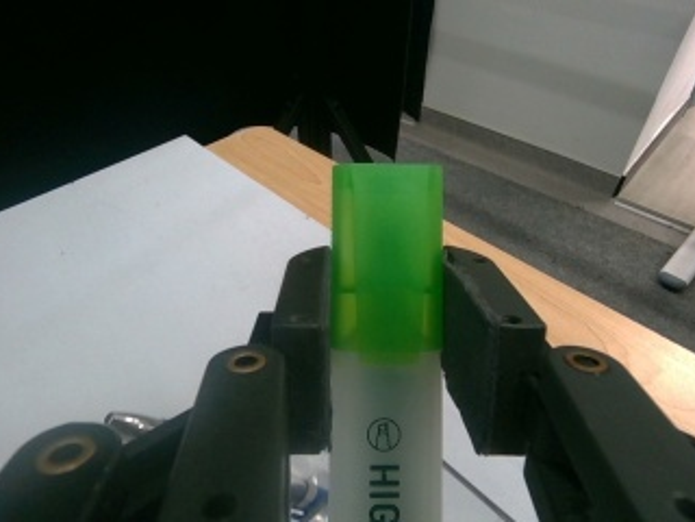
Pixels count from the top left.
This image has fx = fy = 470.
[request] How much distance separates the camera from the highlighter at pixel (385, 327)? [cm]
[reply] approximately 9 centimetres
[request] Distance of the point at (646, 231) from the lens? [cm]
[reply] approximately 135 centimetres
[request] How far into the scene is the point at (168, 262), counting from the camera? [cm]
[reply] approximately 36 centimetres
